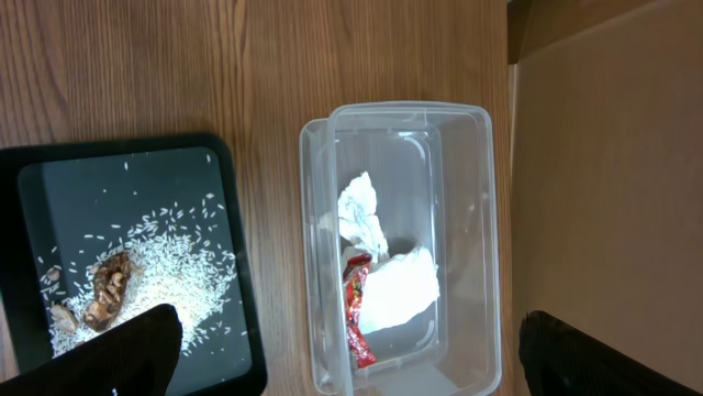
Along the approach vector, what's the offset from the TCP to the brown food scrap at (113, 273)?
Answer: 0.186 m.
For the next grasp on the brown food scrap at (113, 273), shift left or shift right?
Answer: Left.
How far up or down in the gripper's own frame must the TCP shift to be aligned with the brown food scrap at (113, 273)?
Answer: Down: 0.128 m.
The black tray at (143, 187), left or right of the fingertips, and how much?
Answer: Left: 0.203 m.
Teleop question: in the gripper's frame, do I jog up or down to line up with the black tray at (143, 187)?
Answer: Down.
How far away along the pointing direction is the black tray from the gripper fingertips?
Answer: 0.241 m.
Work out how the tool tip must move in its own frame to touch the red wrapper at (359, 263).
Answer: Right: 0.007 m; down: 0.155 m; forward: 0.239 m.
